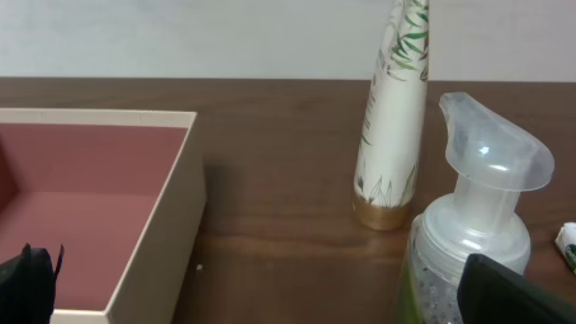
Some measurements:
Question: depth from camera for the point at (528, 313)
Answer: About 78 millimetres

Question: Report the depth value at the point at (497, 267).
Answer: About 90 millimetres

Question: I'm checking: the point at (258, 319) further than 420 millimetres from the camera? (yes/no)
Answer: No

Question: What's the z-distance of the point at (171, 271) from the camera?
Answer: About 273 millimetres

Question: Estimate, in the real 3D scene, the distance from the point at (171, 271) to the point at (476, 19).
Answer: About 503 millimetres

